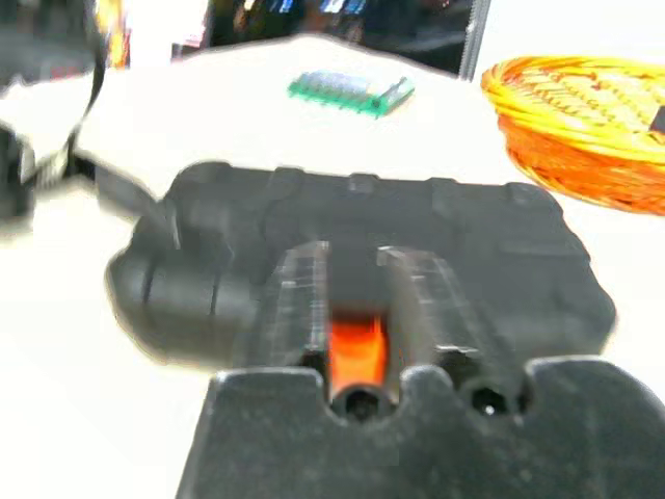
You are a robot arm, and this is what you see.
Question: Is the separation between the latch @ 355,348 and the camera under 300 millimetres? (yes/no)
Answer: yes

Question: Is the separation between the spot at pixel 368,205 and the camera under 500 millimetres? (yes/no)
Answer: yes

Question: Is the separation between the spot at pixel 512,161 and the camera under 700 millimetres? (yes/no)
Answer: yes

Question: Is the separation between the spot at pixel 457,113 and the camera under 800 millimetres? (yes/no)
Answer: yes

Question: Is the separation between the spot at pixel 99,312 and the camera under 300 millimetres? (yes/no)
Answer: yes

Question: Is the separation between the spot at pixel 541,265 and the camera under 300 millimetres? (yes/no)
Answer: yes

